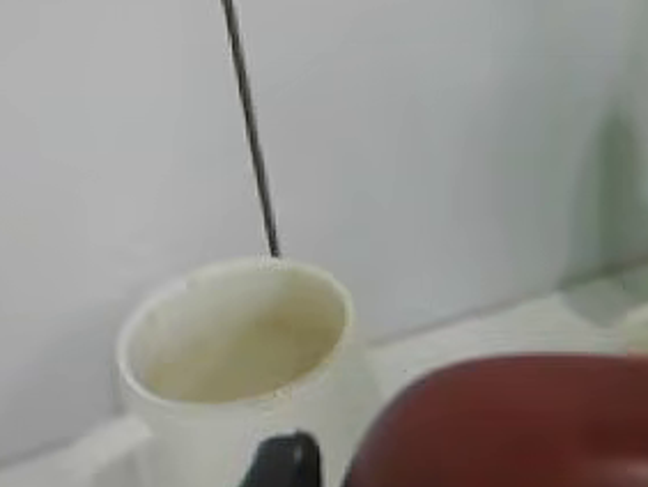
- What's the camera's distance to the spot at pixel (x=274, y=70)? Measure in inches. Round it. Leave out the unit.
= 16
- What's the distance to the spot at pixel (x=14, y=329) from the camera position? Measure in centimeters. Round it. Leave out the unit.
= 44
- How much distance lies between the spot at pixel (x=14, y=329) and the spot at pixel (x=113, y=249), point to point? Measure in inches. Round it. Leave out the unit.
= 2
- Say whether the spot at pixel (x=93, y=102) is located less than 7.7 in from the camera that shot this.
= No
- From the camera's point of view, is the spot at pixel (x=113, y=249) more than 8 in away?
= Yes
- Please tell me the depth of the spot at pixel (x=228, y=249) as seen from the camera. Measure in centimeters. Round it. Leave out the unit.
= 45
